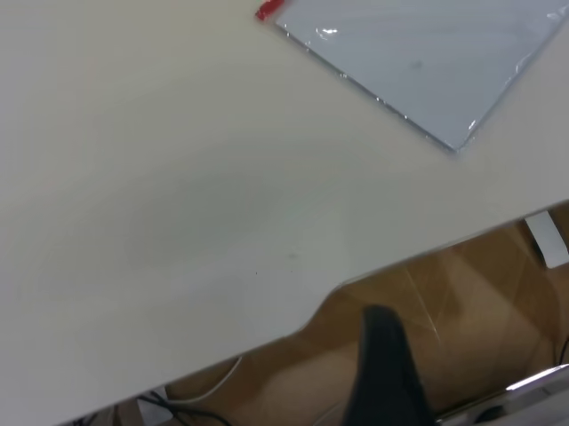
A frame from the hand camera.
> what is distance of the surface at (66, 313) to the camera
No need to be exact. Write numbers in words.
forty-five centimetres
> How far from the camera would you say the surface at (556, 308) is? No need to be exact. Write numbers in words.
one hundred thirty-nine centimetres
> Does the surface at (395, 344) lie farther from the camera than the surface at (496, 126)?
no
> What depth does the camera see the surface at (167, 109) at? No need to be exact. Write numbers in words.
fifty-one centimetres
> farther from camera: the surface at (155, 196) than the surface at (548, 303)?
no
